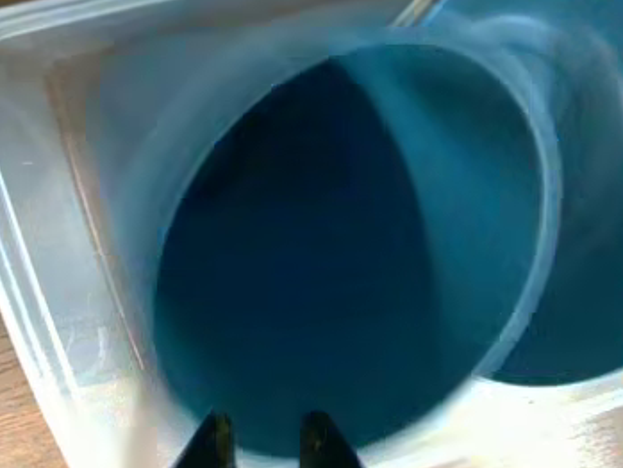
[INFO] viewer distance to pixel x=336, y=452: 0.08 m
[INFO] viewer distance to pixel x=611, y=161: 0.27 m
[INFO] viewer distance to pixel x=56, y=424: 0.19 m
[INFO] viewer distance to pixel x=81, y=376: 0.28 m
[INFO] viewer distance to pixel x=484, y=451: 0.36 m
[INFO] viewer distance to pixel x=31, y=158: 0.25 m
